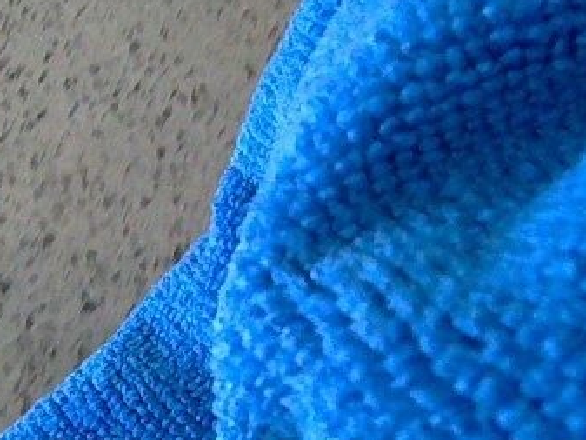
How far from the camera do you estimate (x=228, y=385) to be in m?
0.065

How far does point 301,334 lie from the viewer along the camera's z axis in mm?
62

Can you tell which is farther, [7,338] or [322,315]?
[7,338]

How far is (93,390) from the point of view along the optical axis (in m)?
0.103

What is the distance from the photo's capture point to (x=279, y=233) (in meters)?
0.065

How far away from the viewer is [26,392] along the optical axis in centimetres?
12.1

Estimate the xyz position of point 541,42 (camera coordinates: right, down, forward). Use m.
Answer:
(0.023, -0.016, 0.065)

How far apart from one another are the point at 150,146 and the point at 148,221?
0.015 m

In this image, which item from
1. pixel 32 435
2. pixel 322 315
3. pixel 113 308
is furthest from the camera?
pixel 113 308

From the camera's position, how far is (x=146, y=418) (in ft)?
0.325

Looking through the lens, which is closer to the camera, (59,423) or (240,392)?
(240,392)

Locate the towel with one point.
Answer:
(538, 235)

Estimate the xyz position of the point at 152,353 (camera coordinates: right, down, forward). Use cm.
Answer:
(-2.2, 2.1, 10.6)

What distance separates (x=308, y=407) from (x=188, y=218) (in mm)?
68

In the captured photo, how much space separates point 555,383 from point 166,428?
6.1cm

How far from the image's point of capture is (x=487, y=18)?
0.211 feet

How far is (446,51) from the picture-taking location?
65 mm
